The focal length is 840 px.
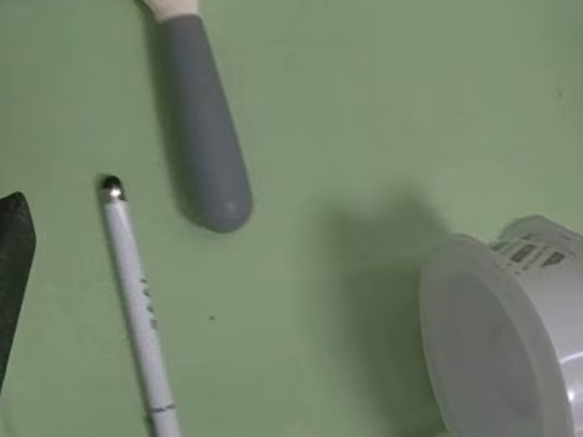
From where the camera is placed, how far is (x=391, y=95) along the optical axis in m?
0.363

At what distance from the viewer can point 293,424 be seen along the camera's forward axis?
1.128 feet

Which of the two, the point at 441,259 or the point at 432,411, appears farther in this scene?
the point at 432,411

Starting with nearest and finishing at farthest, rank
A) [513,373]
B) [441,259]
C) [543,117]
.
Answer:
1. [513,373]
2. [441,259]
3. [543,117]

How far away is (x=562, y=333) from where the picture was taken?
0.262 m

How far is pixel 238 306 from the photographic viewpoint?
1.123 feet

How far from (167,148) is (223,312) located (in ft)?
0.231

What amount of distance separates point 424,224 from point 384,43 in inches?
3.14

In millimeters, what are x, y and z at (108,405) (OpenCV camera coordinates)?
(-72, 74, 328)

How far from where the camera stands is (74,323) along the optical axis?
12.91 inches

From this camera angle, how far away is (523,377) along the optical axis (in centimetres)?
28.2

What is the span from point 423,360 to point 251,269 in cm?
8.4

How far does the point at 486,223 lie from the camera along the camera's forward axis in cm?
36.9

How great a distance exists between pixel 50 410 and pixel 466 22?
0.240 m

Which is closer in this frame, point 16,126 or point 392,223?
point 16,126

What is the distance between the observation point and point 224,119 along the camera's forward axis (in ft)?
1.082

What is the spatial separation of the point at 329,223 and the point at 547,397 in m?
0.123

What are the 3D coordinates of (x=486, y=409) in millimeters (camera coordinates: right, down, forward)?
(73, 72, 314)

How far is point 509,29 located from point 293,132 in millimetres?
111

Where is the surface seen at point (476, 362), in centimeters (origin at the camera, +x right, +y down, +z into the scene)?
(6.9, 5.4, 31.5)

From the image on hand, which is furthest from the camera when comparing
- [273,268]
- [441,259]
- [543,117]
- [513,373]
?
[543,117]

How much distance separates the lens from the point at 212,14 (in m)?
0.349

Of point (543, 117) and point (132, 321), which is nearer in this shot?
point (132, 321)
